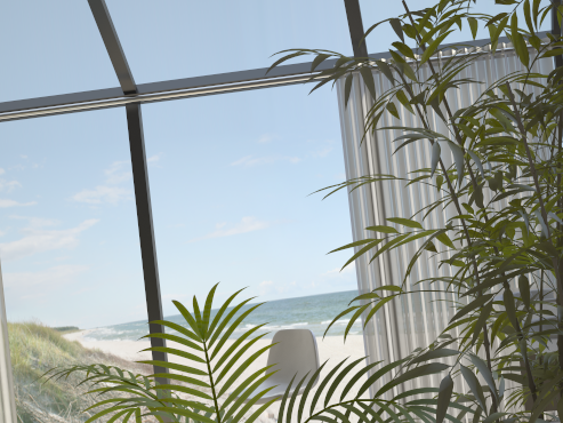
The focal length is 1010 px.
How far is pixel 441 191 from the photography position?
218 inches

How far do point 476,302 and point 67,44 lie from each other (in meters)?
14.8

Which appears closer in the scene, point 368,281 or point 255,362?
point 368,281

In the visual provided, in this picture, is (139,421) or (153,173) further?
(153,173)

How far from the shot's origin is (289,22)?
16.2 meters

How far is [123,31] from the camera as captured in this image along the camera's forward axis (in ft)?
52.7

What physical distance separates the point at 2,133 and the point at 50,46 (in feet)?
5.10

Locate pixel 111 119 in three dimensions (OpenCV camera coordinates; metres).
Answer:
(-2.67, -1.45, 15.98)

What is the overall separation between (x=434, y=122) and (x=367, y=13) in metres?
10.8

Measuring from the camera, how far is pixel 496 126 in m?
1.86

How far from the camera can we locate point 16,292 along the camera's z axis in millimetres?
15357

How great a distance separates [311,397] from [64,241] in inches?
180

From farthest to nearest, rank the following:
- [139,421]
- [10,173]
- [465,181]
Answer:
[10,173] > [465,181] > [139,421]

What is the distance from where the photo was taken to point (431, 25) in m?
2.01

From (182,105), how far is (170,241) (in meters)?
2.17

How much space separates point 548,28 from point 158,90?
34.9 ft

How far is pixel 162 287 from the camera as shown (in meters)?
16.0

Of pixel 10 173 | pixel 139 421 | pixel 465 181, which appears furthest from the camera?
pixel 10 173

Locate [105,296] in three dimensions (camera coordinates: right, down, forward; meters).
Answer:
(-2.74, 1.33, 15.84)

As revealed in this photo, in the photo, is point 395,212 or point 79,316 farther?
point 79,316

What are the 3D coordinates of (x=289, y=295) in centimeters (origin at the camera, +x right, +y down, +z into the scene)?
(13, 134, 1616)

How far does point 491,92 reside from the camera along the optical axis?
7.09 feet

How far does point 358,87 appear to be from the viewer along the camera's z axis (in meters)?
5.63
